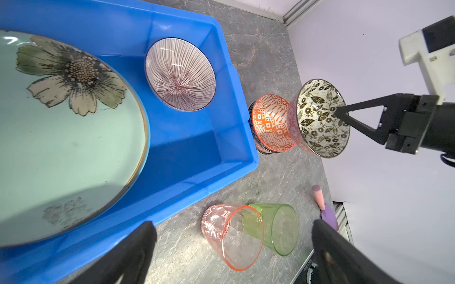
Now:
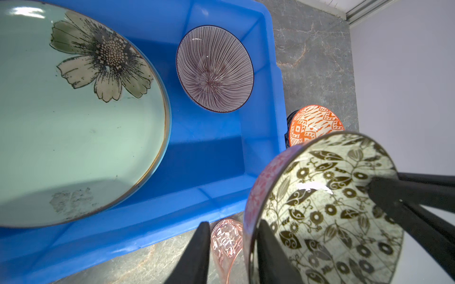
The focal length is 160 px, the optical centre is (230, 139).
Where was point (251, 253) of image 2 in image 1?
moved
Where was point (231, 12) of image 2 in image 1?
[187, 25]
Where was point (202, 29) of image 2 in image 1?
[164, 41]
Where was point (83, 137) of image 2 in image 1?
[66, 151]
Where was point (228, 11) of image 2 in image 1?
[184, 25]
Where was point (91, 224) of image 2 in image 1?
[89, 229]
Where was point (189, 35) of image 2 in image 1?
[153, 48]
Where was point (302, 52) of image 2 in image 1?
[253, 52]
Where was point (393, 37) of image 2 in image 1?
[319, 33]
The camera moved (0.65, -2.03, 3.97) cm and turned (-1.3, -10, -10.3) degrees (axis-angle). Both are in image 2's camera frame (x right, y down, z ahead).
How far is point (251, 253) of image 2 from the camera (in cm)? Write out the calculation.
Match in image 1: it moved, so can't triangulate
Depth ≈ 7.5 cm
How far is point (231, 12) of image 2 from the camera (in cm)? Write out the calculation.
Match in image 1: (187, 25)
Lens distortion: small, but non-square pixels can throw off triangulation
Depth ≈ 20.7 cm
